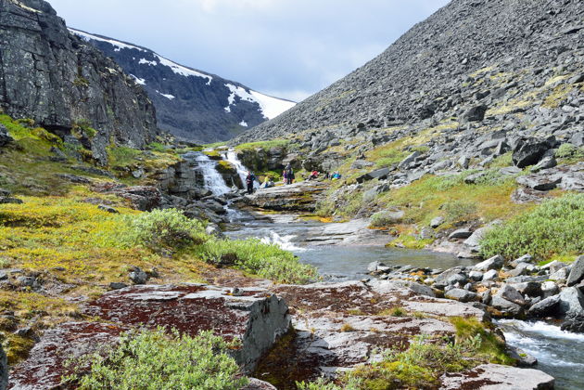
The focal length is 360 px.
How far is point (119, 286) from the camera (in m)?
6.566
